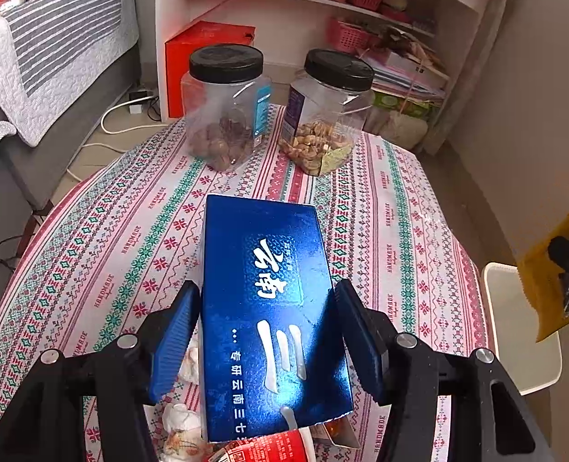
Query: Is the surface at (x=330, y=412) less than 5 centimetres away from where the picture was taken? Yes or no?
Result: no
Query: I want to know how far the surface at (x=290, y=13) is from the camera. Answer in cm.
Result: 89.8 centimetres
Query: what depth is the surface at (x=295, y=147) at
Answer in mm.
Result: 408 millimetres
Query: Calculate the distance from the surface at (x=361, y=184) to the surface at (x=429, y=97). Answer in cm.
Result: 66.7 centimetres
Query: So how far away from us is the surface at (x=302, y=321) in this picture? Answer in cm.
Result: 10.7 centimetres
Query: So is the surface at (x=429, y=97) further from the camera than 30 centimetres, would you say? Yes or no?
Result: yes
